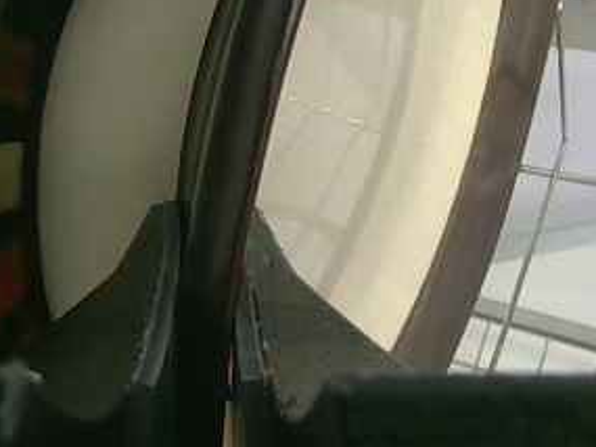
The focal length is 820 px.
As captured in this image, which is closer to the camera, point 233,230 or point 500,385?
point 500,385

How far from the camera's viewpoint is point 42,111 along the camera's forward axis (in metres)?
0.140

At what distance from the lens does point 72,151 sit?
0.149 meters

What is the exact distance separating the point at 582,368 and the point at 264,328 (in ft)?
1.718

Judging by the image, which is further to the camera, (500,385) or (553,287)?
(553,287)

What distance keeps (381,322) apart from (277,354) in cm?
17.0

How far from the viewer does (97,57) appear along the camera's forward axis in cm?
14.9

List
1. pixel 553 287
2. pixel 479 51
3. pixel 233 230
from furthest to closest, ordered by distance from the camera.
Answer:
1. pixel 553 287
2. pixel 479 51
3. pixel 233 230

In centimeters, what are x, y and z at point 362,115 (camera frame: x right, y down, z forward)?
(1.7, -2.9, 21.8)

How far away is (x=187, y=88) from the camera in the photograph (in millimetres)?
174

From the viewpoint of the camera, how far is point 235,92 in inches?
3.93

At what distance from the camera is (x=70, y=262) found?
0.154 meters

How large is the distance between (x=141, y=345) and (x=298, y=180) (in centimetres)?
12.0

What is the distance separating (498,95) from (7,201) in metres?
0.178

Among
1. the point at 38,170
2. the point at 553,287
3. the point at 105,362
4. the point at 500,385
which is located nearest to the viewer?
the point at 500,385

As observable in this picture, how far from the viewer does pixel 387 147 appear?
234 millimetres

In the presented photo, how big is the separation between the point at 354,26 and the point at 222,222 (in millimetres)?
111

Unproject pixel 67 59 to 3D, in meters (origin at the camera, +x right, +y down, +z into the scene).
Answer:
(-0.041, -0.029, 0.142)

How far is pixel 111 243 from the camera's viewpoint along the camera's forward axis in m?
0.163

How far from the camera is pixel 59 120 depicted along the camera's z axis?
0.145 metres

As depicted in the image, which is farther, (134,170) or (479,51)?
(479,51)

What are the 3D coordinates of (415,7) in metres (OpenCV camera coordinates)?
(0.031, -0.058, 0.219)

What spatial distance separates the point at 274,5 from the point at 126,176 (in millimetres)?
74
